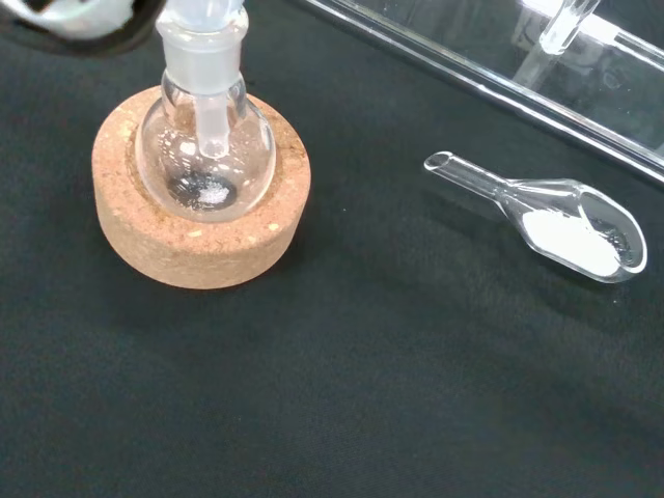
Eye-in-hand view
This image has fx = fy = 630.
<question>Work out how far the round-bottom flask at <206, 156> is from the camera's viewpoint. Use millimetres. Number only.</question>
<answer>218</answer>
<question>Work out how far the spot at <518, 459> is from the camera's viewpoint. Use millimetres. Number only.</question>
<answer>241</answer>
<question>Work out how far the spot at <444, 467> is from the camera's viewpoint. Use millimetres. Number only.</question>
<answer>232</answer>
